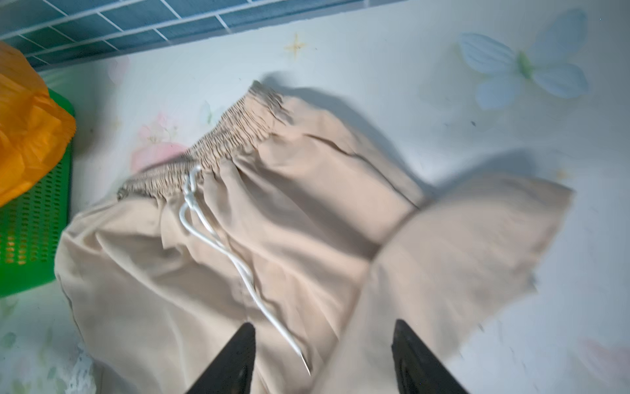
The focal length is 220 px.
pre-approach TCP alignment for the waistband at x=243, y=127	9.6 centimetres to the left and 4.0 centimetres up.
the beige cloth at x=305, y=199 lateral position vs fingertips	1.4 centimetres to the left.
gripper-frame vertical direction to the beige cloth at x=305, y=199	Down.
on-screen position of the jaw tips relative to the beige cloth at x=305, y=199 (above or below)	Below.
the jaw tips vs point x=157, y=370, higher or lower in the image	Higher.
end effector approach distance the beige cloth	18.0 centimetres.
